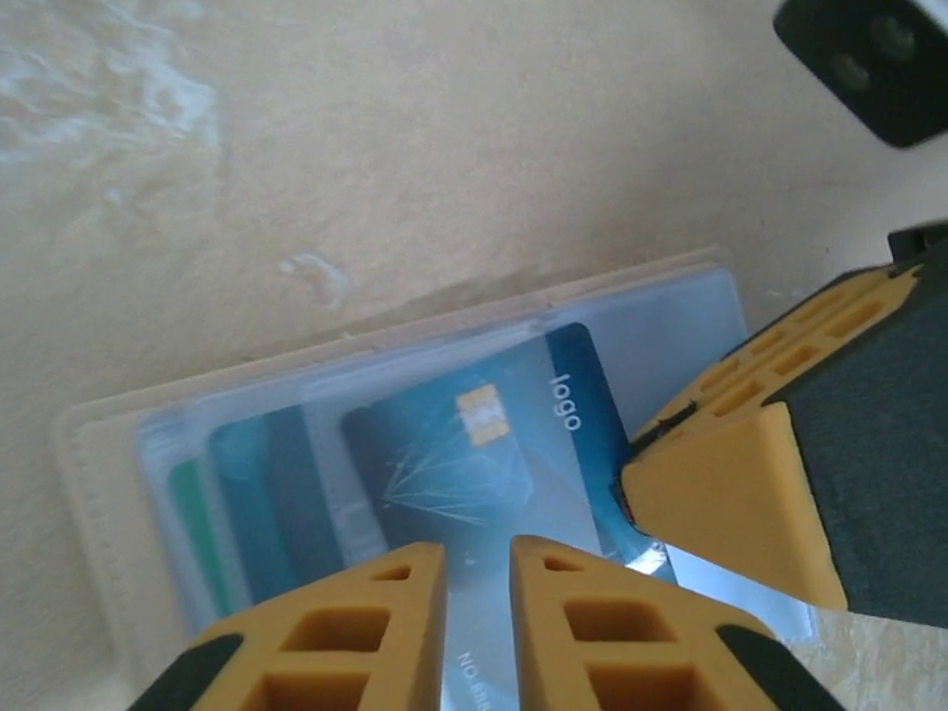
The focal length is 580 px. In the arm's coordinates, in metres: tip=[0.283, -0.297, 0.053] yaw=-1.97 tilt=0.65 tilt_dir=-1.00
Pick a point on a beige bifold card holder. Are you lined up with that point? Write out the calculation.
Beige bifold card holder: at (465, 430)
Where the gripper would land, going straight down: (425, 529)
Offset right in the picture ≈ 0.008 m
Offset up in the picture ≈ 0.020 m
Picture right, in the arm's axes = (cos(yaw), sin(yaw)) = (cos(-1.97), sin(-1.97)) = (-0.389, -0.921)
Picture up, in the arm's axes = (-sin(yaw), cos(yaw)) = (0.921, -0.389)
Move = offset right * picture right + offset up * picture up = 0.008 * (-0.389, -0.921) + 0.020 * (0.921, -0.389) = (0.015, -0.015) m
Goal = tip + move = (0.283, -0.297) + (0.015, -0.015) = (0.298, -0.312) m
Distance to move = sqrt(0.015^2 + (-0.015)^2) = 0.021 m
Lined up (within 0.02 m)? 0.021 >= 0.02, so no
